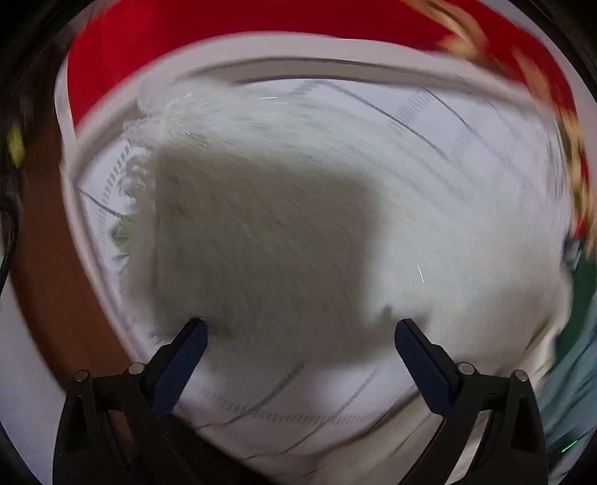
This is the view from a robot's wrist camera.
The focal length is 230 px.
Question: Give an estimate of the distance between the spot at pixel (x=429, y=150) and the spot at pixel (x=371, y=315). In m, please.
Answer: 0.094 metres

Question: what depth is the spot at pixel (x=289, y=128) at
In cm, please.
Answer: 9.0 centimetres

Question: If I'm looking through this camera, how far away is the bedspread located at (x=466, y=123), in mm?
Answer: 96 millimetres

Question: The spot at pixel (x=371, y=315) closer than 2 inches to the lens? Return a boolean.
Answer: false

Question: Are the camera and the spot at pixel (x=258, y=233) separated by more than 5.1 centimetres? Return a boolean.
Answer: true

